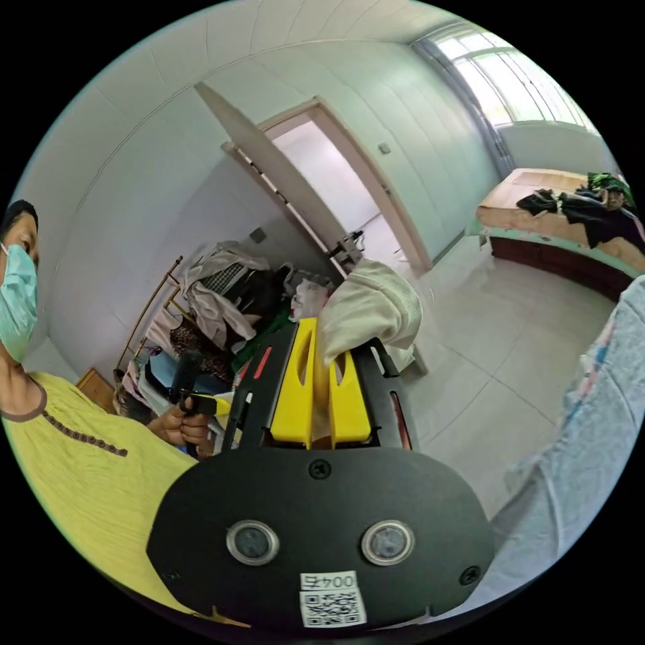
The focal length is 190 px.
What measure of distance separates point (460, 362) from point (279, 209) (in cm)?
222.9

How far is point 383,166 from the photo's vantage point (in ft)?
3.679

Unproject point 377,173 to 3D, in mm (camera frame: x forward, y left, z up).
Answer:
(1160, -422, 1233)

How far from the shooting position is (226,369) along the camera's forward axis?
148.7 cm

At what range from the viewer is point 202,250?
1.486 meters

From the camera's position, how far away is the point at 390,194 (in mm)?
1277

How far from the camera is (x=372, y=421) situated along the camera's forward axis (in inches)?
2.48

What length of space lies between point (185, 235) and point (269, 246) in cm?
85.6

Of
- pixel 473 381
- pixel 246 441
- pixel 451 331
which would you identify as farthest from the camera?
pixel 451 331

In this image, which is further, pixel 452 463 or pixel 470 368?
pixel 470 368

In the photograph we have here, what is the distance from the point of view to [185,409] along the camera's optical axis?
0.237 meters

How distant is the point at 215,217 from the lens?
4.588 feet

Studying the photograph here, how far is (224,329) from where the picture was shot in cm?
131.2

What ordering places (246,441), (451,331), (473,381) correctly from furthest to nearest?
1. (451,331)
2. (473,381)
3. (246,441)

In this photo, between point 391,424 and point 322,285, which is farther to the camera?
point 322,285

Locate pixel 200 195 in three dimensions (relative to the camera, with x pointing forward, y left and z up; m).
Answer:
(1.250, 1.147, 1.218)

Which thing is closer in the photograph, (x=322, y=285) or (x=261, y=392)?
(x=261, y=392)

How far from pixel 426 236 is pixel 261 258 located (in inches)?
61.20

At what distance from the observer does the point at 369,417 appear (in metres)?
0.065

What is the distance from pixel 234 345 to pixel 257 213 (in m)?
1.222

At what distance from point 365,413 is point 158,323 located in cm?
195.2

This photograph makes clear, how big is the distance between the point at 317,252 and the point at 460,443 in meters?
2.194

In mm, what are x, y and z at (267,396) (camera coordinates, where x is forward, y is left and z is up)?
(71, 23, -28)
